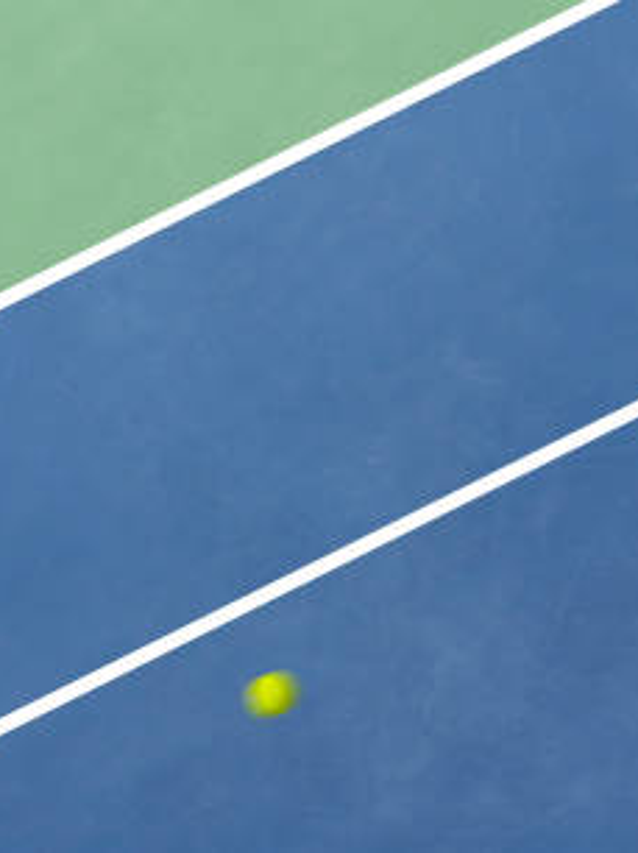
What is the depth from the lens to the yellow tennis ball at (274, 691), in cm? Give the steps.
Edges: (242, 693), (299, 692)
Actual span across the view: about 20.3 cm
Apparent span = sqrt((299 - 242)^2 + (693 - 692)^2) = 57 px
Focal length: about 2950 px
Distance = focal length * actual span / apparent span = 2950 * 20.3 / 57 = 1050.6 cm
